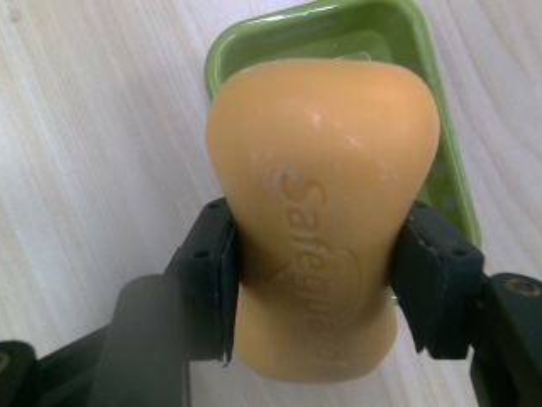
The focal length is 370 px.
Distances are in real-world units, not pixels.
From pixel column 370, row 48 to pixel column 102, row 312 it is 7.3 in.
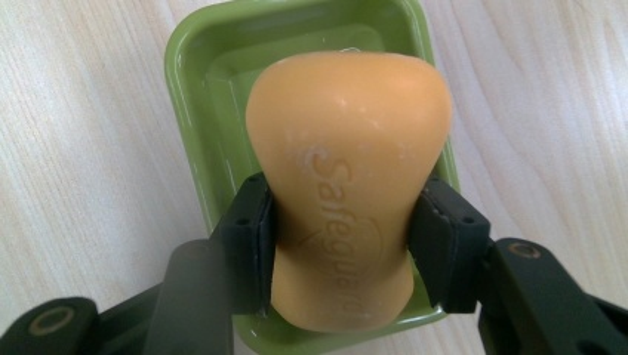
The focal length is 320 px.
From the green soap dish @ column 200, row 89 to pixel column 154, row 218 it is 2.6 in.
